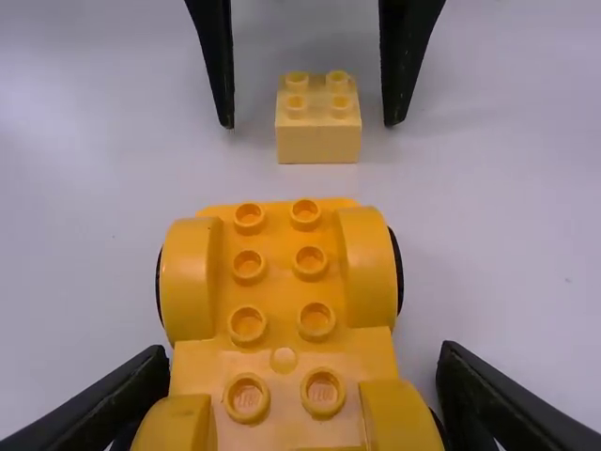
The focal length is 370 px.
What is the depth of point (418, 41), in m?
0.134
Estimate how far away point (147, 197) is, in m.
0.141
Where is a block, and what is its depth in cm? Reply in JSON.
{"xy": [317, 113], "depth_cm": 13.8}
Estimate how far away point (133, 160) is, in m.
0.154
